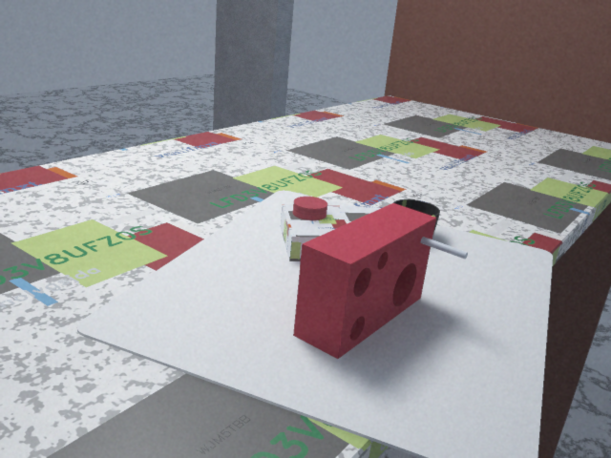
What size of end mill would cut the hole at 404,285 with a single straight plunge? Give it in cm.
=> 4
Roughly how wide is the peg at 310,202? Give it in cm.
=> 4
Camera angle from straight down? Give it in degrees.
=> 67
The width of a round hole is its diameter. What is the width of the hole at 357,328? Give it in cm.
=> 2
